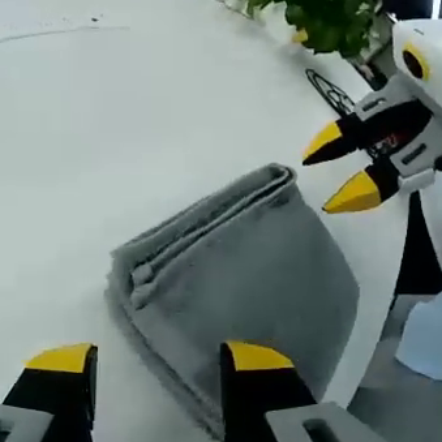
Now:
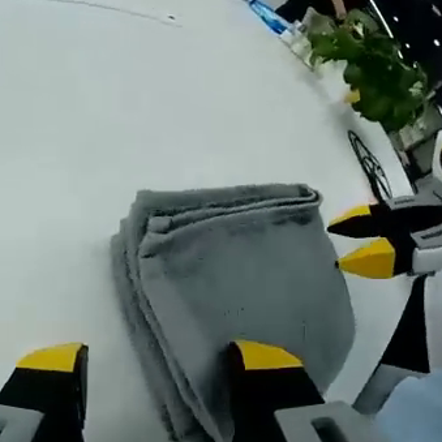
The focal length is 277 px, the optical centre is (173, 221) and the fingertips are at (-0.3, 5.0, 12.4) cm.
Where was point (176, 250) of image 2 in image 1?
[164, 291]
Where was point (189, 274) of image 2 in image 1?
[182, 308]
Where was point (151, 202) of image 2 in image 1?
[129, 257]
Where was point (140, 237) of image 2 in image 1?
[129, 292]
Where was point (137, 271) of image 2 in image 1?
[141, 318]
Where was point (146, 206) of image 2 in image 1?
[126, 262]
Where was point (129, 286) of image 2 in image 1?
[134, 330]
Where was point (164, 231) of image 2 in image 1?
[149, 279]
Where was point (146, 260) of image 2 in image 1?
[140, 310]
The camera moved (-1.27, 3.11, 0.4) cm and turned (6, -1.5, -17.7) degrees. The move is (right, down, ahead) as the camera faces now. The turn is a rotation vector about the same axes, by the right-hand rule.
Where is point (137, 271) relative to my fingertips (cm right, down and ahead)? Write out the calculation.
In image 1: (141, 318)
Lens distortion: small
Corrected for the turn = (141, 318) rotated by (-6, 1.5, 17.7) degrees = (114, 337)
Parallax in y = 337 − 271 = 66 px
Pixels from centre = 337 − 221 = 116 px
Depth = (focal length × move down − pixels from centre × move ahead) / parallax = (277 × 3.11 − 116 × 0.4) / 66 = (861.47 − 46.4) / 66 = 815.07 / 66 = 12.3 cm
Right of the camera = (x − centre x) × depth / focal length = (137 − 173) × 12.3 / 277 = -1.6 cm
Down from the camera = (y − centre y) × depth / focal length = (271 − 221) × 12.3 / 277 = 2.2 cm
From the fingertips = (right, down, depth) − fingertips = (-1.6, 2.2, 12.3) − (-0.3, 5.0, 12.4) = (-1.3, -2.8, -0.1) cm
Would closing now pinch that exact spot? no
